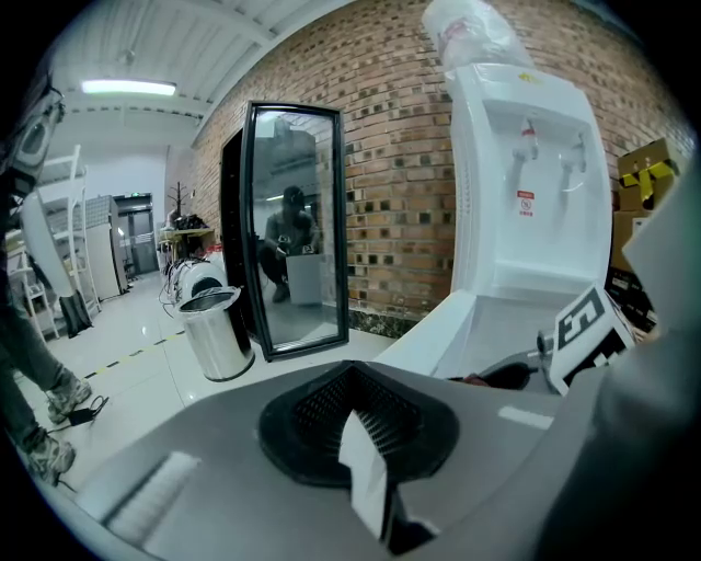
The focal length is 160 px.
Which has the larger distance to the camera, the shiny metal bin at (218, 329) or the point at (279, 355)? point at (279, 355)
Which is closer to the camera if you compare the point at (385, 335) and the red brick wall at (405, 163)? red brick wall at (405, 163)
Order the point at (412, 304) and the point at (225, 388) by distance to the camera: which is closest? point at (225, 388)
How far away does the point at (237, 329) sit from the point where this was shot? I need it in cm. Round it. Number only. 57
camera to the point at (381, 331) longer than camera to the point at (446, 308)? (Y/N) Y
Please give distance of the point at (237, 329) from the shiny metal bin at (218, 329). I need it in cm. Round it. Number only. 8
